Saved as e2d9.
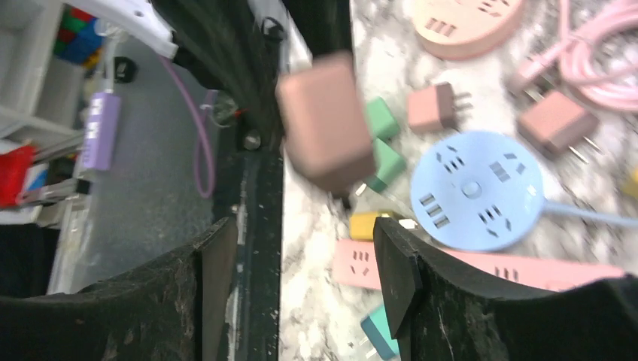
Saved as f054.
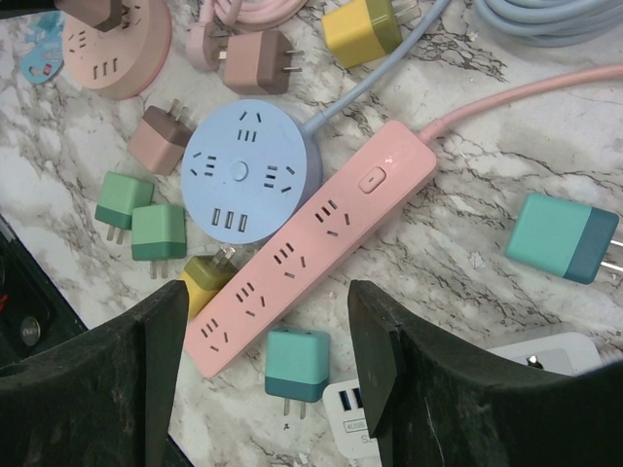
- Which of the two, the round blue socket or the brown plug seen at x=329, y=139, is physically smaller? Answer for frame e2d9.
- The brown plug.
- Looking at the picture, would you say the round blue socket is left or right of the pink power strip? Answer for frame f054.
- Left.
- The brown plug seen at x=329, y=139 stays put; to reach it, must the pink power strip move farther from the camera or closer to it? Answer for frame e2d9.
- Closer.
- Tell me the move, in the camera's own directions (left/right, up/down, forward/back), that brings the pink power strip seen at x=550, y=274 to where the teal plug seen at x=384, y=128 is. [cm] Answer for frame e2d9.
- Left: 10.5 cm, up: 12.7 cm, forward: 10.6 cm.
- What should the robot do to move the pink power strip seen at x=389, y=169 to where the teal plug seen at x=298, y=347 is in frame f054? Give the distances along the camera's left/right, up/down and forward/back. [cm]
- Left: 5.8 cm, down: 11.9 cm, forward: 2.4 cm.
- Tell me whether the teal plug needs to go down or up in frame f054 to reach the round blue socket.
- Up.
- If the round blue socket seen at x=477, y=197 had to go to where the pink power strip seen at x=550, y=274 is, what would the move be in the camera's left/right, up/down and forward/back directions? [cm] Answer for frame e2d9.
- Right: 3.7 cm, down: 5.7 cm, back: 3.8 cm.
